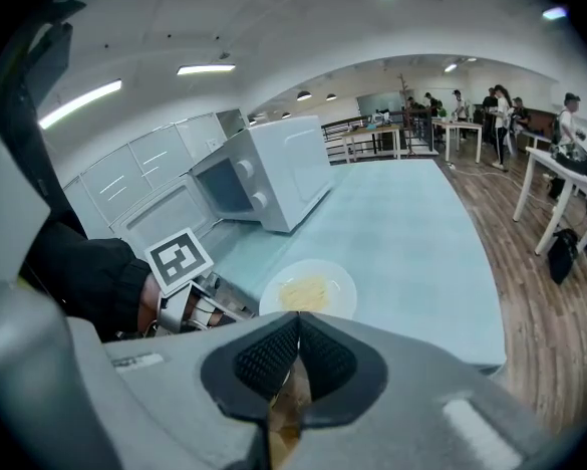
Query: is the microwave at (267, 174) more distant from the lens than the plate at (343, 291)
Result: yep
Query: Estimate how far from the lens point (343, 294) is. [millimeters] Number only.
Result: 205
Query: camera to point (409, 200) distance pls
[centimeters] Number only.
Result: 32.4
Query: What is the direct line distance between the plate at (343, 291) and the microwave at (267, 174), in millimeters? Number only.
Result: 243
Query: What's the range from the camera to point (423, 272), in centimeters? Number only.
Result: 18.2
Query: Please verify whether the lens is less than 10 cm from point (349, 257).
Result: nope
